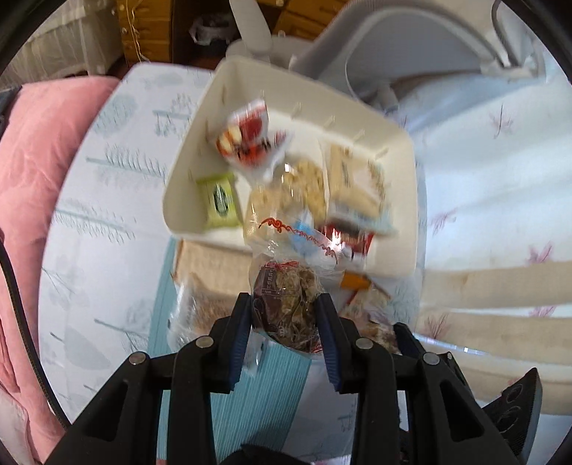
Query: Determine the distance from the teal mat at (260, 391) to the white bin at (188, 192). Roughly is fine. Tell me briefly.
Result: Best guess: 0.29 m.
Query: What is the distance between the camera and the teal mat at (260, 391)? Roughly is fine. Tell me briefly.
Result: I'd say 0.27 m.
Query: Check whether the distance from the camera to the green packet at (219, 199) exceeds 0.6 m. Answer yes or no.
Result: No
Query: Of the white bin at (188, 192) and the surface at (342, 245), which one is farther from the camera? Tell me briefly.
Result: The surface at (342, 245).
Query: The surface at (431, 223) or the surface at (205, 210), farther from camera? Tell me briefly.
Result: The farther one is the surface at (431, 223).
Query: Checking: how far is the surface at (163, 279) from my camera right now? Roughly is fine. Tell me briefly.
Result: Approximately 0.26 m.
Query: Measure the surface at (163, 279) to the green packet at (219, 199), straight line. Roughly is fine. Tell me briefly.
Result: Best guess: 0.13 m.
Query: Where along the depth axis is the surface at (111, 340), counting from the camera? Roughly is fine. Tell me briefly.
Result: About 0.22 m.
